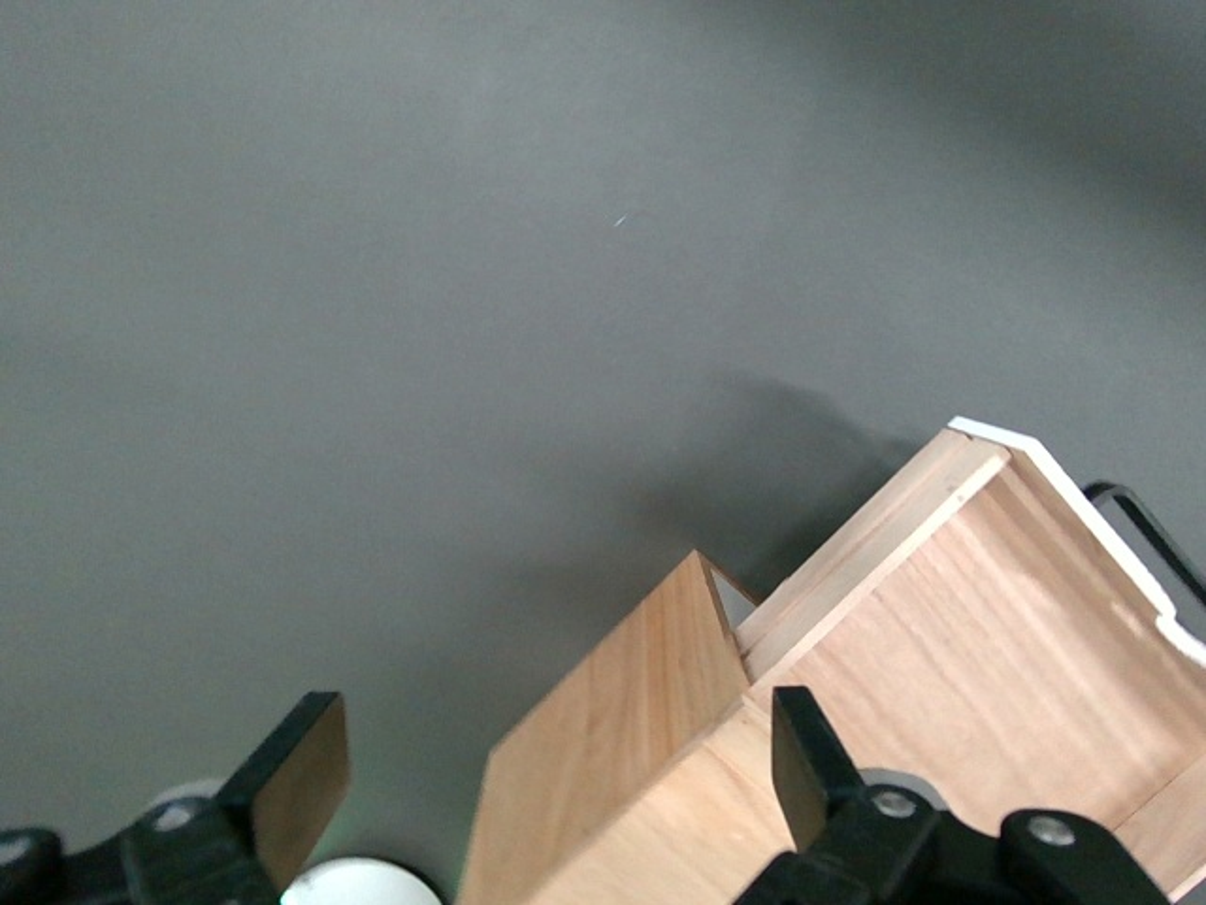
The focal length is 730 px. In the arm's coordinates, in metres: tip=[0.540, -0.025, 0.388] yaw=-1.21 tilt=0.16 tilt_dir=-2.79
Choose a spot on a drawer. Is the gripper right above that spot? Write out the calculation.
Drawer: pixel (1018, 643)
Spot straight below the gripper: (595, 414)
Error right in the image ≈ 0.281 m
Error up in the image ≈ -0.141 m
Image right, in the arm's axes = (cos(yaw), sin(yaw)) = (cos(-1.21), sin(-1.21)) = (0.353, -0.936)
Image up, in the arm's axes = (-sin(yaw), cos(yaw)) = (0.936, 0.353)
Move = error right × image right + error up × image up = 0.281 × (0.353, -0.936) + (-0.141) × (0.936, 0.353) = (-0.033, -0.313) m
Target = tip + move = (0.540, -0.025) + (-0.033, -0.313) = (0.507, -0.338) m
Distance to move = √((-0.033)² + (-0.313)²) = 0.315 m
Lined up (within 0.02 m)? 0.315 ≥ 0.02, so no
